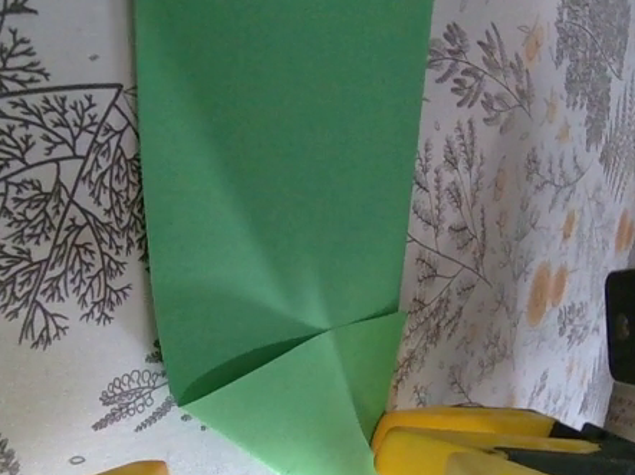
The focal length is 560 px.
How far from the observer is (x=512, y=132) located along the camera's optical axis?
0.834 ft

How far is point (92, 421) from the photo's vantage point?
104mm

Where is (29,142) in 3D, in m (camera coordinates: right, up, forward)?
(-0.046, 0.015, 0.089)

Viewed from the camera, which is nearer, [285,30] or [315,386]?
[285,30]

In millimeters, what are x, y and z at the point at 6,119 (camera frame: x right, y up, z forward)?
(-48, 18, 86)

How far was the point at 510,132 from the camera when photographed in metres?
0.253

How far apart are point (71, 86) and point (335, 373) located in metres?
0.107

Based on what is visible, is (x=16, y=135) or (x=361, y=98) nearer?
(x=16, y=135)

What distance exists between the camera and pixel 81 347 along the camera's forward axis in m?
0.101

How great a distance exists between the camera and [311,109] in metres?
0.138

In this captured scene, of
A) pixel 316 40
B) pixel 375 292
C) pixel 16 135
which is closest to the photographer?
pixel 16 135

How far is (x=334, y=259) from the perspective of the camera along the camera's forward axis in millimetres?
157

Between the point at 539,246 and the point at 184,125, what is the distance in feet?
0.827

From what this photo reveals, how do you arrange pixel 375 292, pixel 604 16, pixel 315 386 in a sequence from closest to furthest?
pixel 315 386 → pixel 375 292 → pixel 604 16

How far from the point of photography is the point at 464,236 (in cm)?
23.0

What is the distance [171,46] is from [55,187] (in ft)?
0.115

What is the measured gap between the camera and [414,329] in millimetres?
207

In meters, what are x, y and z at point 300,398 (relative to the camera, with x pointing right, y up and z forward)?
(-0.005, -0.044, 0.151)

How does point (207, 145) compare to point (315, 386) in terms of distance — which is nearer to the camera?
point (207, 145)

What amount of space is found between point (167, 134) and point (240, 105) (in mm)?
19

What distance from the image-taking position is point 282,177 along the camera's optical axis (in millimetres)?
134

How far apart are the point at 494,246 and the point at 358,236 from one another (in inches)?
4.59

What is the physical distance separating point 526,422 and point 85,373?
0.500 feet
